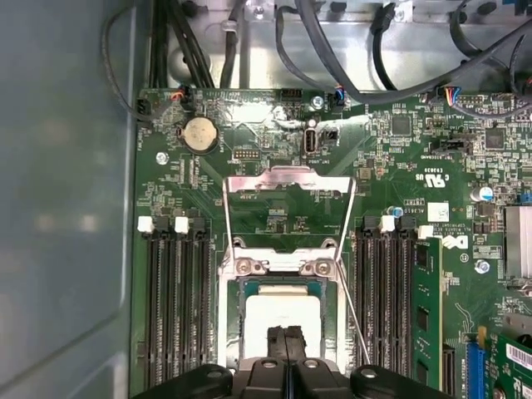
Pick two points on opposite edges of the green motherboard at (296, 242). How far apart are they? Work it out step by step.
Real size: about 22.4 cm
Edge pixels: (134, 241), (505, 244)
Size in pixels = sqrt((505 - 134)^2 + (244 - 241)^2) = 371 px
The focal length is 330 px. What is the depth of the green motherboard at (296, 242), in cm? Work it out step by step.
Distance = focal length * real size / size in pixels = 330 * 22.4 / 371 = 19.9 cm
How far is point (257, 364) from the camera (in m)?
0.109
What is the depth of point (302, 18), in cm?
14.1
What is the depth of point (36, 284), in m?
0.118
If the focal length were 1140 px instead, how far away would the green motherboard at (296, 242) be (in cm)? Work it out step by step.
Distance = focal length * real size / size in pixels = 1140 * 22.4 / 371 = 68.8 cm
